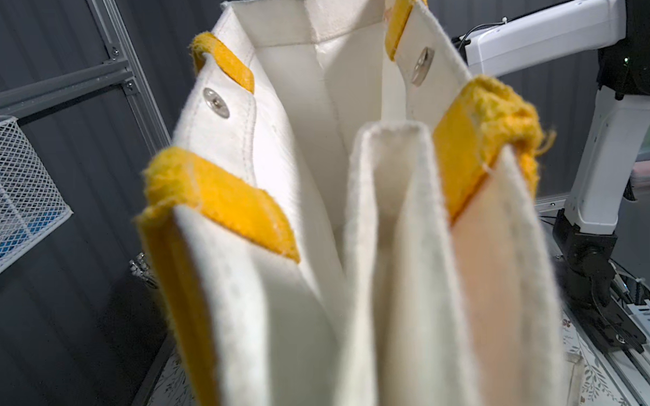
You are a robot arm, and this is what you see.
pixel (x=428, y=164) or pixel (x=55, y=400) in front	pixel (x=428, y=164)
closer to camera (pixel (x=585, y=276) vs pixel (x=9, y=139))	pixel (x=9, y=139)
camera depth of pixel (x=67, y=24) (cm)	63
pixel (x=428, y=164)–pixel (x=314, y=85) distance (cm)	14
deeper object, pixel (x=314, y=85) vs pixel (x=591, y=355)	pixel (x=591, y=355)
